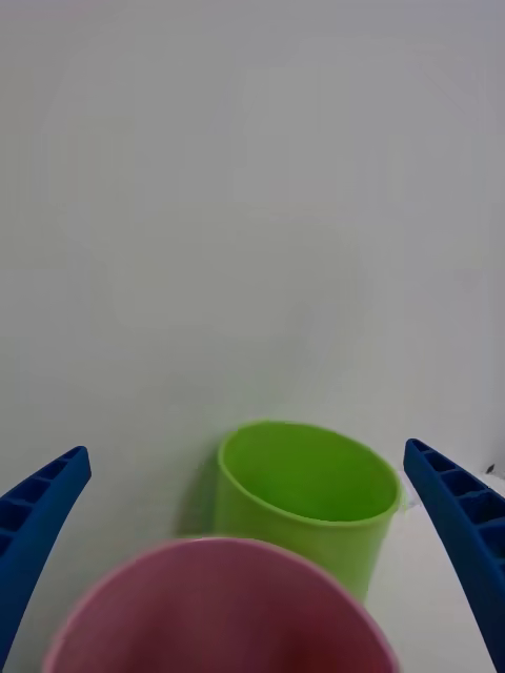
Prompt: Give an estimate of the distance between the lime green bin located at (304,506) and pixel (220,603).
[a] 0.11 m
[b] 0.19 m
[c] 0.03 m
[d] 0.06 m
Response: b

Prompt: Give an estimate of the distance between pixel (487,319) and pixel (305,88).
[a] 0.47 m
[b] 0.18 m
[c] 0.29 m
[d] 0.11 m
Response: a

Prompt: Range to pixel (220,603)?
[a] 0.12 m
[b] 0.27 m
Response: b

